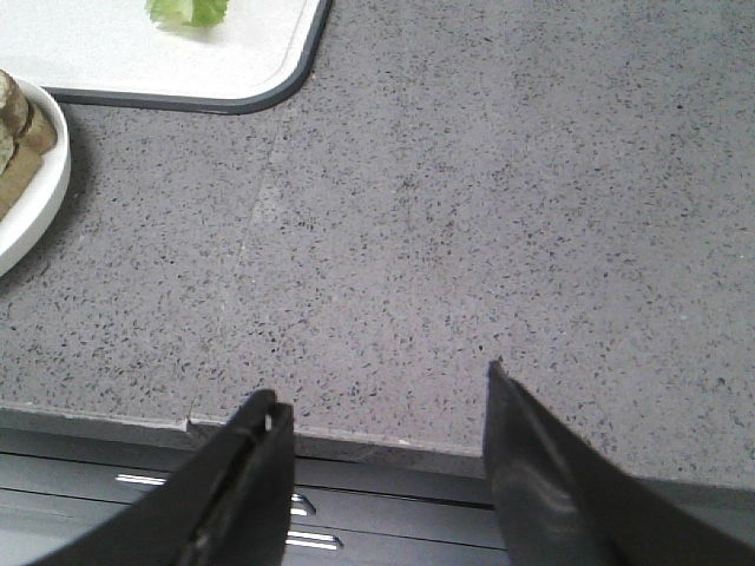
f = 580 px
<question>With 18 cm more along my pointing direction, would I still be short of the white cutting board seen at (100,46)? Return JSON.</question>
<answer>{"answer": true}</answer>
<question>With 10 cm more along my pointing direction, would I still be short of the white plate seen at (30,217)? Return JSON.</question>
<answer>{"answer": true}</answer>
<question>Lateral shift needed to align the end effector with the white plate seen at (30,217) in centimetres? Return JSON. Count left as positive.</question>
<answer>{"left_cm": 18.2}</answer>
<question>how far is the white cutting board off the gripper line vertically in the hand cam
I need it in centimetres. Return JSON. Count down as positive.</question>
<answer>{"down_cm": -7.3}</answer>
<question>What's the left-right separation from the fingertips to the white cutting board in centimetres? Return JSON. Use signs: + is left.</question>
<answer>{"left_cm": 19.1}</answer>
